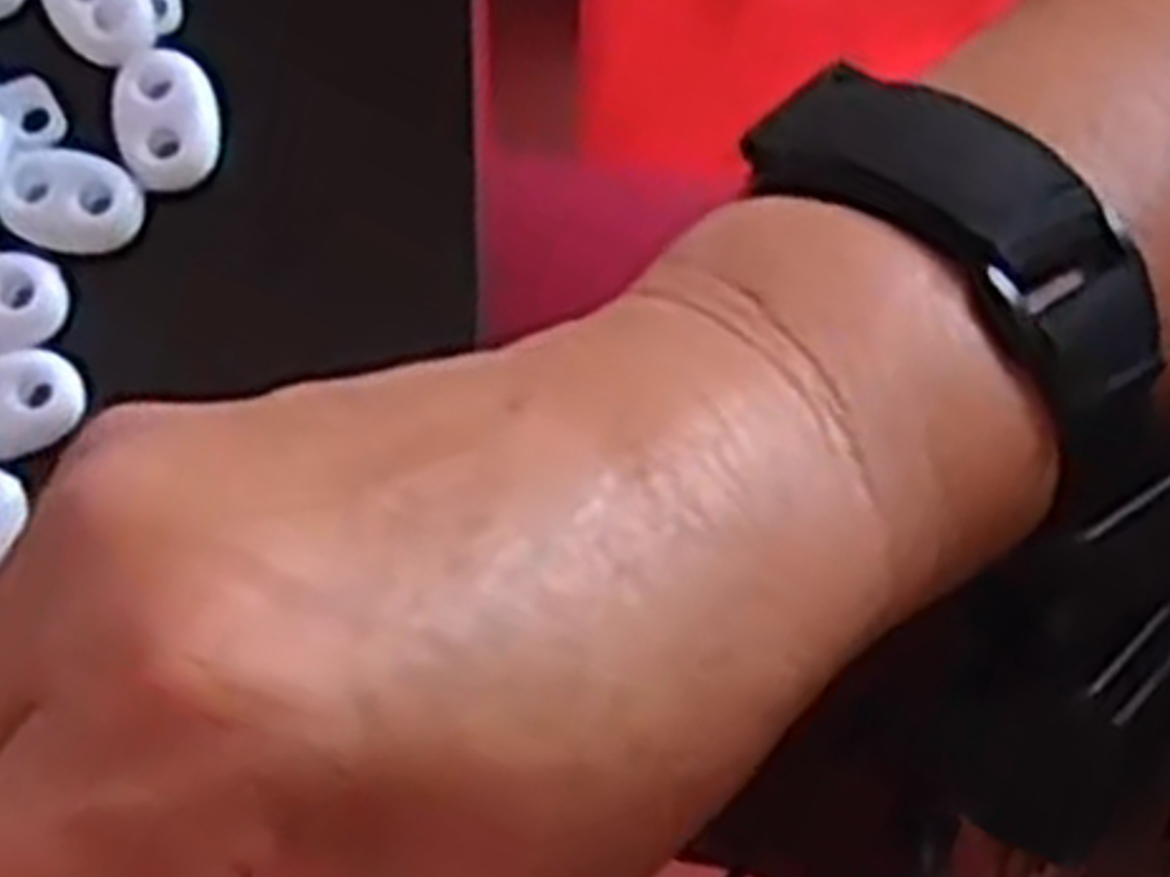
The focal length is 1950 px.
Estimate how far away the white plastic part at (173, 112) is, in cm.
30.3
